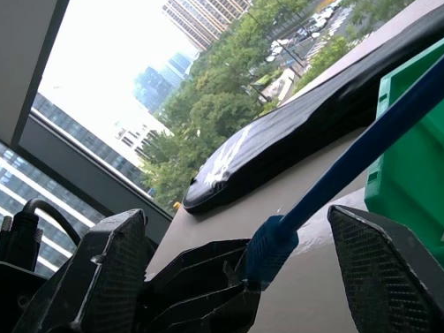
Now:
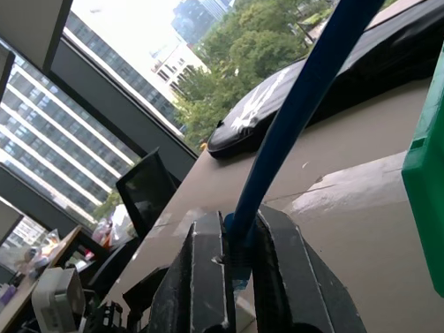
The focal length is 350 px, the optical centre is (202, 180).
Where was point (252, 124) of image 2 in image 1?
[224, 178]
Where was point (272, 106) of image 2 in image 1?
[241, 159]
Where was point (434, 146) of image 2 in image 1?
[387, 176]
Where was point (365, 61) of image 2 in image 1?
[319, 113]
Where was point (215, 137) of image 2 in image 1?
[190, 194]
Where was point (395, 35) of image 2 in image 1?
[340, 90]
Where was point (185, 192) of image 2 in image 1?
[165, 251]
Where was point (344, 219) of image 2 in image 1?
[323, 253]
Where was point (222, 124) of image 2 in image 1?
[194, 181]
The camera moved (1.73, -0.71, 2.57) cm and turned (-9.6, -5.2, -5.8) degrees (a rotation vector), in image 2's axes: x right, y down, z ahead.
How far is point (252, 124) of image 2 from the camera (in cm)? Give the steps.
Match in image 1: (224, 178)
Lens distortion: small
Corrected for the turn = (224, 178) rotated by (9.6, 5.2, 5.8) degrees = (260, 122)
Disparity in x = 260 − 252 = 8 px, too small to triangulate
Depth ≈ 59.2 cm
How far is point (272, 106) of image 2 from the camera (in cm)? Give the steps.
Match in image 1: (241, 159)
Lens distortion: small
Corrected for the turn = (241, 159) rotated by (9.6, 5.2, 5.8) degrees = (280, 104)
Disparity in x = 280 − 272 = 8 px, too small to triangulate
Depth ≈ 55.8 cm
